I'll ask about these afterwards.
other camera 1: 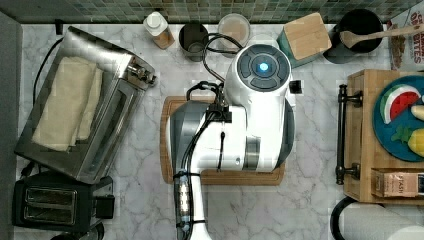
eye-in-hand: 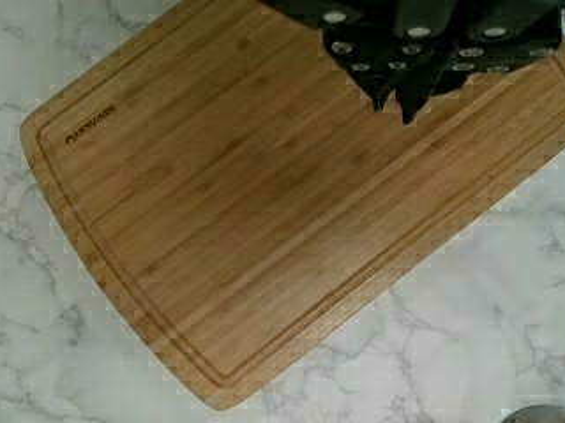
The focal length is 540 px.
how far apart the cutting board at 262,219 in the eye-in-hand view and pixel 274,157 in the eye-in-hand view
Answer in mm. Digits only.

53

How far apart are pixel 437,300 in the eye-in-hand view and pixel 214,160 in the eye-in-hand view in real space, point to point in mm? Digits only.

217

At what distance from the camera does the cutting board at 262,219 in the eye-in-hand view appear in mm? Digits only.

450

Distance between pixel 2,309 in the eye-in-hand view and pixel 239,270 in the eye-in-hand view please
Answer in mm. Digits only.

202

